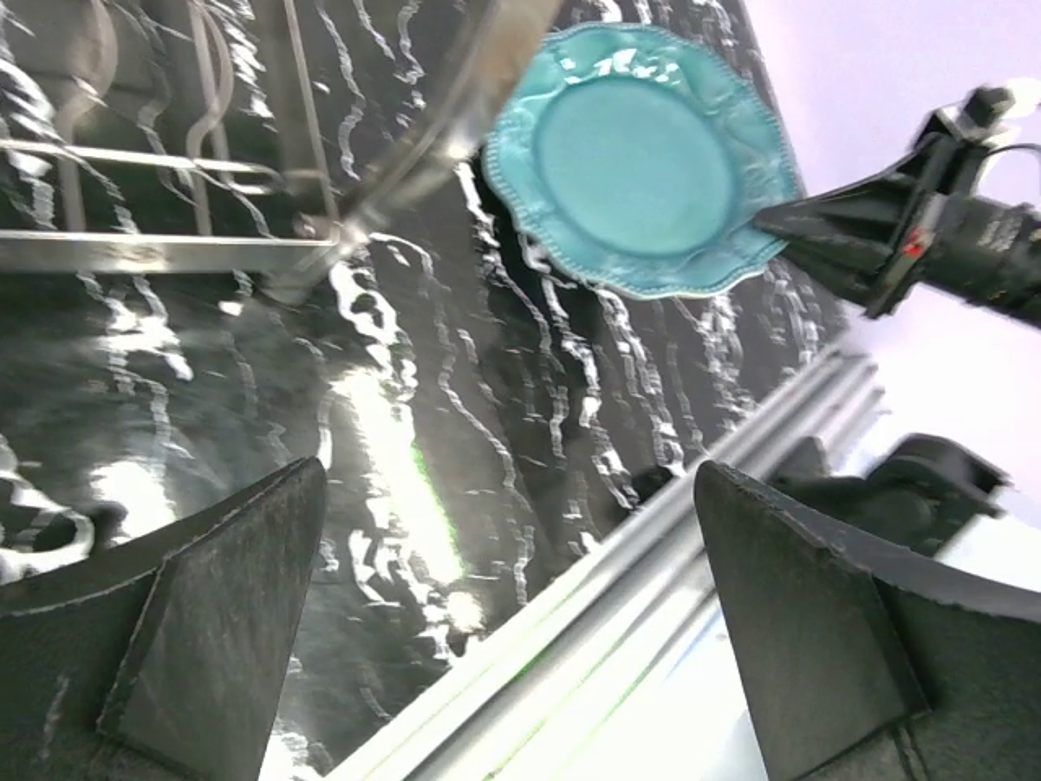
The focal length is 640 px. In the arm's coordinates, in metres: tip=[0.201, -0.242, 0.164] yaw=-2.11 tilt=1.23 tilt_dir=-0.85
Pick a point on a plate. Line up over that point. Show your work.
Plate: pixel (643, 155)
Spot straight below the gripper: (267, 510)
Offset right in the picture: about 0.199 m
Offset up in the picture: about 0.237 m
Picture right, in the arm's axes = (cos(yaw), sin(yaw)) = (cos(-2.11), sin(-2.11)) = (-0.513, -0.858)
Picture up, in the arm's axes = (-sin(yaw), cos(yaw)) = (0.858, -0.513)
Move = offset right * picture right + offset up * picture up = 0.199 * (-0.513, -0.858) + 0.237 * (0.858, -0.513) = (0.101, -0.292) m
Target = tip + move = (0.201, -0.242) + (0.101, -0.292) = (0.302, -0.534) m
Length of the move = sqrt(0.101^2 + (-0.292)^2) = 0.309 m
Lined up before the move (within 0.02 m)? 0.309 >= 0.02, so no
